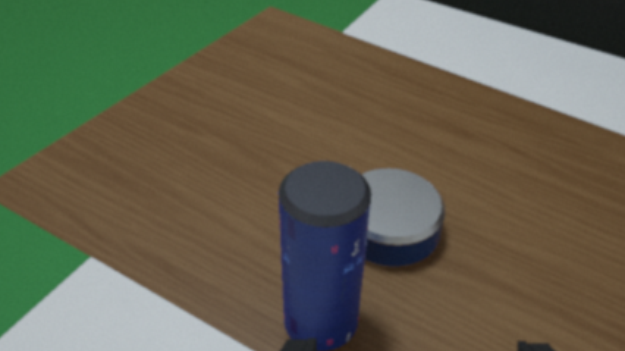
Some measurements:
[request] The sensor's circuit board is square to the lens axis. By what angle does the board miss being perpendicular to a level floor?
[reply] About 42 degrees
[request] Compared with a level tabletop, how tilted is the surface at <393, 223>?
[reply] About 0 degrees
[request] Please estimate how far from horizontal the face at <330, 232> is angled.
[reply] About 89 degrees
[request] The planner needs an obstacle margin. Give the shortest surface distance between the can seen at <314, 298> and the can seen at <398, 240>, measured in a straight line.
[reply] About 0.038 m
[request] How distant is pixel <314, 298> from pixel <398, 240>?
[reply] About 0.103 m
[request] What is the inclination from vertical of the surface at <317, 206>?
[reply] About 89 degrees
